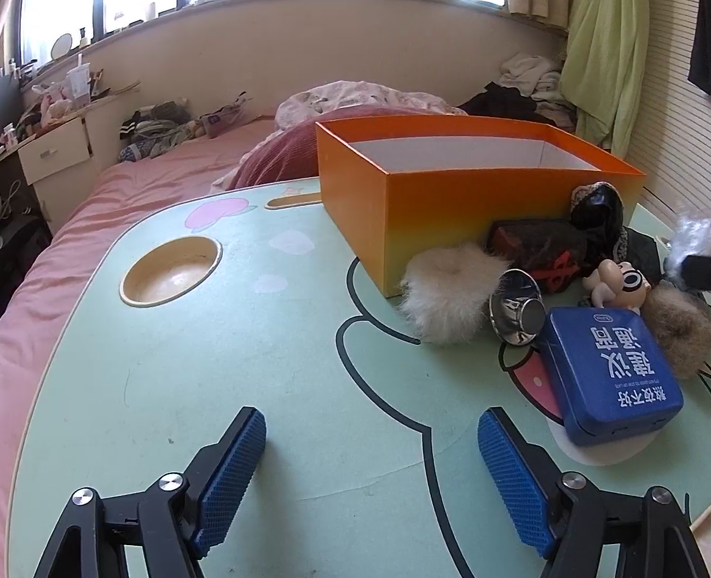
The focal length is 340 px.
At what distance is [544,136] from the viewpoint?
28.6cm

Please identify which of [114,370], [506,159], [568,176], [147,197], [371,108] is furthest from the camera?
[147,197]

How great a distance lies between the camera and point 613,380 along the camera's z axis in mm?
104

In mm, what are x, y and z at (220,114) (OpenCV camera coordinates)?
(-517, -683, 1105)

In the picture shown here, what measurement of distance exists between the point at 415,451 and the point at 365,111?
369mm

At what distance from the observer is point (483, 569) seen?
75 mm

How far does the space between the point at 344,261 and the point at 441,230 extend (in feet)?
0.22

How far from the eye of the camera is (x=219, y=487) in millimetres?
70

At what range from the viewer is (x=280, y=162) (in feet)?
1.04

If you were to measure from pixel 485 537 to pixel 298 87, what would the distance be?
1.45 m

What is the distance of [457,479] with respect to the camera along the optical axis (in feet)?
0.33

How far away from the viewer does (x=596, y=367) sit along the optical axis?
0.362 ft

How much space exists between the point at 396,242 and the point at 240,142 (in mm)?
1099

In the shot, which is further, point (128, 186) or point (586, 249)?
point (128, 186)

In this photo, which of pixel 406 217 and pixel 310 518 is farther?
pixel 406 217

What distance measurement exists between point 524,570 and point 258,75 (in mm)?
1487

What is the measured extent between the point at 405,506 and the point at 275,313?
11.1 cm

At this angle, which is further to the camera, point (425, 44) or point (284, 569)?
point (425, 44)

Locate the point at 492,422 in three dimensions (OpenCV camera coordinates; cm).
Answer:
(4.5, 4.4, 9.9)

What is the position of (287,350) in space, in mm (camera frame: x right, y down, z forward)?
(-31, 28, 150)

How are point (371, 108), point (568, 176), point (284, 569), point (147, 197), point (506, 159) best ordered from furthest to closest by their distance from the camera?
point (147, 197) > point (371, 108) > point (506, 159) > point (568, 176) > point (284, 569)

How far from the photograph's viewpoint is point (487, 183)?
0.15 meters

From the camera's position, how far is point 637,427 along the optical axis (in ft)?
0.31
